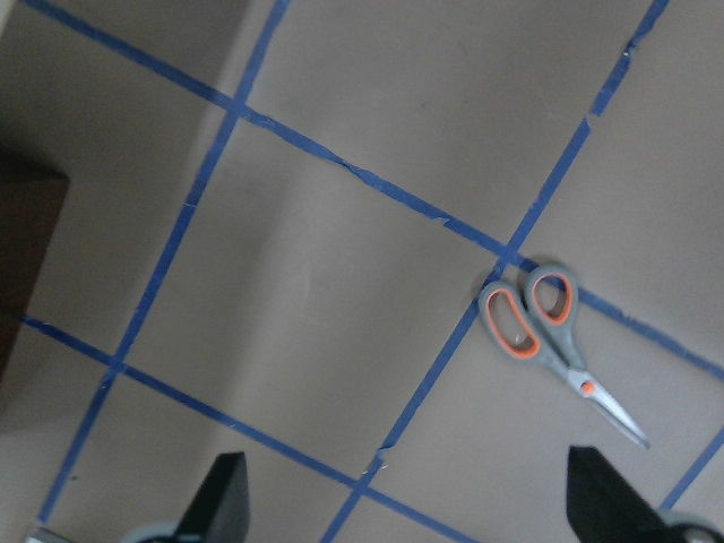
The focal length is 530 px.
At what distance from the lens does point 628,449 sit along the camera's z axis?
44.3 centimetres

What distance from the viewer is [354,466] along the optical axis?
1.508 ft

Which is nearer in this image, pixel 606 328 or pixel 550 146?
pixel 550 146

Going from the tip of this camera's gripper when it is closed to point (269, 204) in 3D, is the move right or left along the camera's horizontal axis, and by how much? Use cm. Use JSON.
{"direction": "left", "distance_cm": 8.5}

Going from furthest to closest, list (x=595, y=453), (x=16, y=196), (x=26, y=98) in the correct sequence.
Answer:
(x=26, y=98)
(x=16, y=196)
(x=595, y=453)

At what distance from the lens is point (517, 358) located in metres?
0.429

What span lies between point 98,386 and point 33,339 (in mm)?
67

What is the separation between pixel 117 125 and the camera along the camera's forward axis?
40.2cm

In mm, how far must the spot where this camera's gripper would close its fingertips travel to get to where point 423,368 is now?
279

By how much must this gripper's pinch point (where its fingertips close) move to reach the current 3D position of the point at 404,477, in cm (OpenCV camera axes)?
(2.3, 12.3, 30.0)

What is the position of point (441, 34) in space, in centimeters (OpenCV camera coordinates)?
(5.5, -16.9, 37.6)

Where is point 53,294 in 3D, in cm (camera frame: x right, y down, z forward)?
(-25.8, 1.9, 43.7)

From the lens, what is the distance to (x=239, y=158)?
403 mm

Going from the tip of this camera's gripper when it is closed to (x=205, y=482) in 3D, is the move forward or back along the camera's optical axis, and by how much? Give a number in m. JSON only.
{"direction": "back", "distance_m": 0.032}

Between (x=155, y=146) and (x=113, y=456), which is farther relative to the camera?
(x=113, y=456)

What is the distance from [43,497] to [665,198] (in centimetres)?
59.2

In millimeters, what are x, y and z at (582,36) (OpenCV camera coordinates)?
(154, -166, 371)

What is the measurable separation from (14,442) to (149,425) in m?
0.130

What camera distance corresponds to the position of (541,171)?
0.394m

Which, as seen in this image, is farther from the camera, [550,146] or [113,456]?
[113,456]

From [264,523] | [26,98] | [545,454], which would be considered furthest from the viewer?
[264,523]

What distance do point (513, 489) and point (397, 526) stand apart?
10.8cm

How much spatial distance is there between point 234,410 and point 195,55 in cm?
28.6

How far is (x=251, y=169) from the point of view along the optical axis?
405 mm

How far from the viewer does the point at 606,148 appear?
388mm

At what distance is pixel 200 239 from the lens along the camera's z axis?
42.0cm

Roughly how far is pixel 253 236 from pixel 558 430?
299 mm
